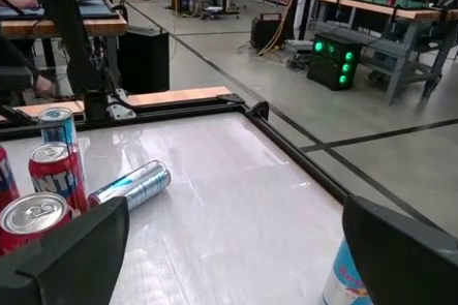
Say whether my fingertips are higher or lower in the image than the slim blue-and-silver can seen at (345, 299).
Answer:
higher
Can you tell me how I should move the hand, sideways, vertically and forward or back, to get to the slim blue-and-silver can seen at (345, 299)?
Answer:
0.143 m right, 0.216 m down and 0.193 m forward
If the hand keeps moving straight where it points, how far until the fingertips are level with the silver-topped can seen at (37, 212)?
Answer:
0.159 m
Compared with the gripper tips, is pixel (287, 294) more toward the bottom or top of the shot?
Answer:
bottom
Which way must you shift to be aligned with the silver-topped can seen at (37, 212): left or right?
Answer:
left
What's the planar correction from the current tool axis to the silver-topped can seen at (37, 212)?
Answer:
0.156 m left and 0.089 m down
